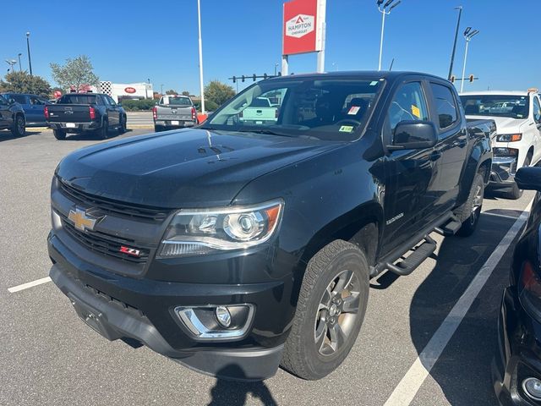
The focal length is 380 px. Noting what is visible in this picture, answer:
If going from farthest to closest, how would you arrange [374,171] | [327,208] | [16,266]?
[16,266], [374,171], [327,208]

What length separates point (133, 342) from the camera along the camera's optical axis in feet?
8.75

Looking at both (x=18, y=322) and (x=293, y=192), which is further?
(x=18, y=322)

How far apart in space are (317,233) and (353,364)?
43.7 inches

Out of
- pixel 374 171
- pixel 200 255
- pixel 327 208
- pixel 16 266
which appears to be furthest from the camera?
pixel 16 266

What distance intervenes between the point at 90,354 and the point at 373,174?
7.39ft

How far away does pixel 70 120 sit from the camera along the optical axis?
46.5ft

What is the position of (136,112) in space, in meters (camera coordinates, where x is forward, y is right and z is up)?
(47.88, -16.68, 11.31)

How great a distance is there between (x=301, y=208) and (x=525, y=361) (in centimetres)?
125

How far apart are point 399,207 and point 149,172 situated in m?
1.87

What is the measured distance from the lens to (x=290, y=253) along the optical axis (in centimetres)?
189

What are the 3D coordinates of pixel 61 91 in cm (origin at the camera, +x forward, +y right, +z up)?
(5138, -2794, 1485)

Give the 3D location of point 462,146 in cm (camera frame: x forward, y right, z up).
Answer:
(416, 208, 61)

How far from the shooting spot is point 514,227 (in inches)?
215

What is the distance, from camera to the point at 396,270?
9.77 ft

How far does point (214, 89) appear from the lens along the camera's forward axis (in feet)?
230

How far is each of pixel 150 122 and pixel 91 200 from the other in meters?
26.3

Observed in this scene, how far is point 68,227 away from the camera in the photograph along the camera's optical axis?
2438 millimetres

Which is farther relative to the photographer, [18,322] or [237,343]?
[18,322]

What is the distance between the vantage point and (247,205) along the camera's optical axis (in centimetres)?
181

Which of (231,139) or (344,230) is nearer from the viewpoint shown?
(344,230)

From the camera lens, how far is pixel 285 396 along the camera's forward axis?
2.27 meters

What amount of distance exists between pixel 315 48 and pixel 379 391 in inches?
630
